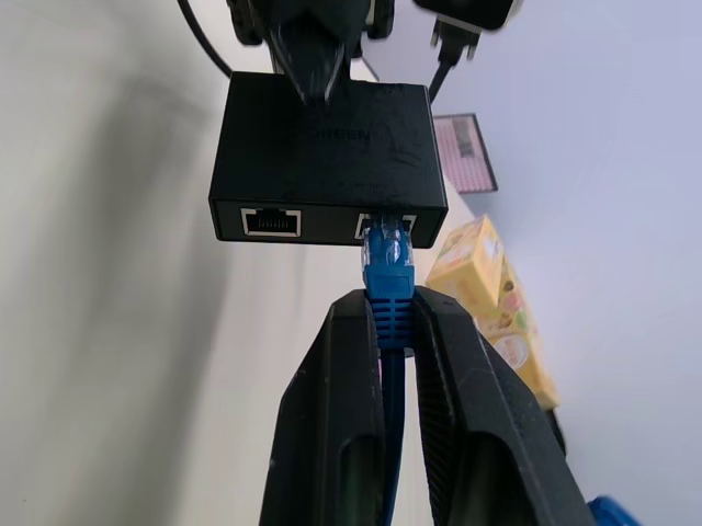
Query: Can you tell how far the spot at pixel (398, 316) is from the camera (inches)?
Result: Approx. 3.6 in
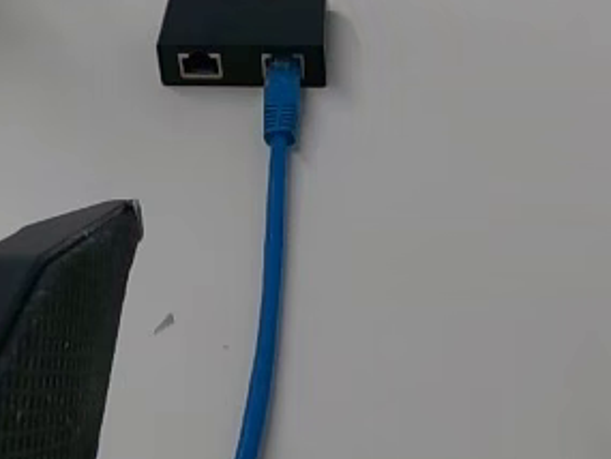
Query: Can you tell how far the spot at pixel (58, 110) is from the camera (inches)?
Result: Approx. 11.0 in
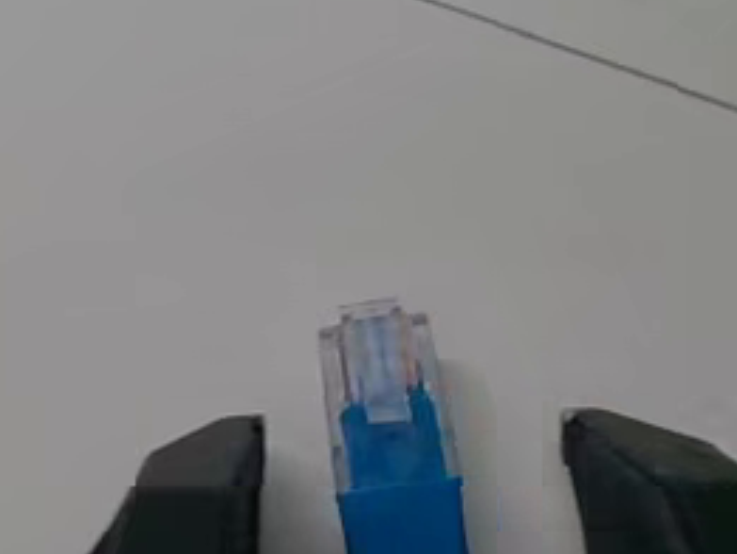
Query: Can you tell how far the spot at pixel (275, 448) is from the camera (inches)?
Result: Approx. 4.5 in
